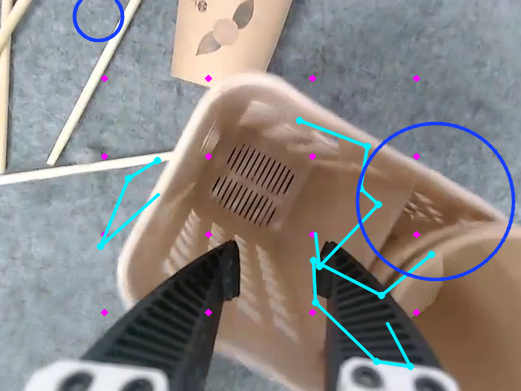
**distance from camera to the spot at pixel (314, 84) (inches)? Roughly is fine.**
10 in

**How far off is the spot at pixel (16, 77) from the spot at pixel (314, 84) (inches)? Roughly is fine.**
8 in

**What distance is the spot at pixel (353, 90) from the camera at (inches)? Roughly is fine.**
10 in

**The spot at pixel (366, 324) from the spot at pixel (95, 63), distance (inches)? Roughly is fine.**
9 in

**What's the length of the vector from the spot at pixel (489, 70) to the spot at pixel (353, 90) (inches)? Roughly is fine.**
4 in

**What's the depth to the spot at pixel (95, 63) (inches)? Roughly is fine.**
9 in

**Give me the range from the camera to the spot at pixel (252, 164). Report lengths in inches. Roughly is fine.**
10 in

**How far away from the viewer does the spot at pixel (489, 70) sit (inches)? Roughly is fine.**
11 in

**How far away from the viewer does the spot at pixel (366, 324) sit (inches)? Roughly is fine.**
4 in

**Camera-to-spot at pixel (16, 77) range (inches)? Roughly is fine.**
9 in

